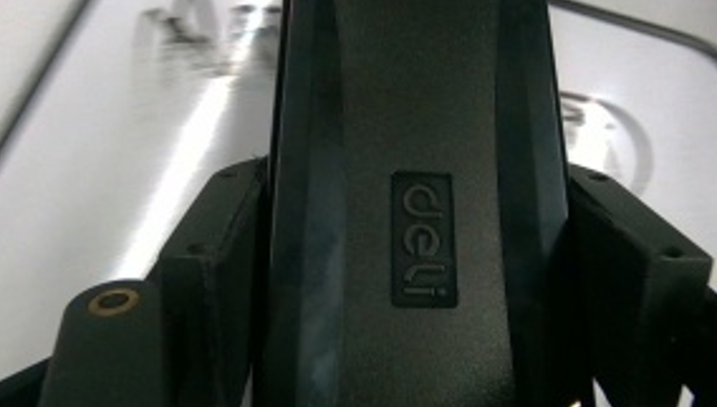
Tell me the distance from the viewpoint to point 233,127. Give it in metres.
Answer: 0.122 m
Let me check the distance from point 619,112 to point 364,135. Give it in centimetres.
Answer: 7.8 cm
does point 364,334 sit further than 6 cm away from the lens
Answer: yes
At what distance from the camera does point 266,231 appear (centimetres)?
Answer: 8.1 cm
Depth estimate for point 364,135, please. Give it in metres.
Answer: 0.081 m
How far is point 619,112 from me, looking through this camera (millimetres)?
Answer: 128 mm
